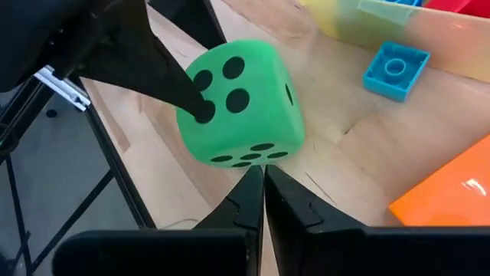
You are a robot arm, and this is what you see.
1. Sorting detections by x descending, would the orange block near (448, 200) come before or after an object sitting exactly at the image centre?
before
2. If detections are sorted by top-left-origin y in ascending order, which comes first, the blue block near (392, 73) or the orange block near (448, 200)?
the blue block
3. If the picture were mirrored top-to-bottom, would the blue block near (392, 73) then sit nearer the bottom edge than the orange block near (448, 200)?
yes
